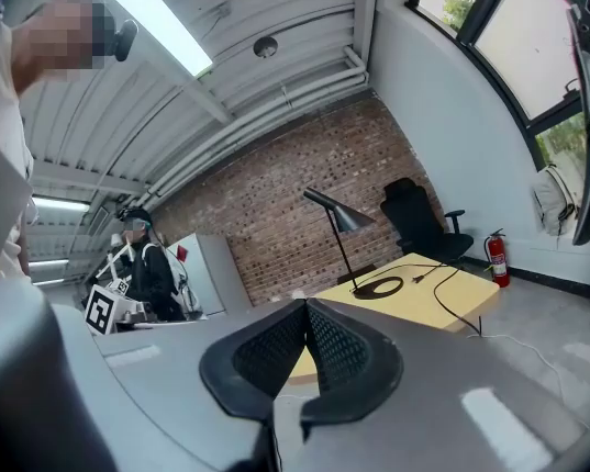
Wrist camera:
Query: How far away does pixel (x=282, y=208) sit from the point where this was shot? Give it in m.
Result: I'd estimate 1.98 m.
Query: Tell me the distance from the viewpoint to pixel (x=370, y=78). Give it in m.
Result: Around 1.50 m.
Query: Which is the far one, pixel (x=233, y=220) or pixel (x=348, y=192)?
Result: Pixel (x=233, y=220) is further away.
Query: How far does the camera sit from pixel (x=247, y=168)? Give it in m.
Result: Roughly 2.07 m from the viewpoint.
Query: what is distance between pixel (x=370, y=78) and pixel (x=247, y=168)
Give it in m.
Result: About 2.10 m apart.
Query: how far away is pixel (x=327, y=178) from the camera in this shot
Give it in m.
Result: Somewhere near 1.83 m.
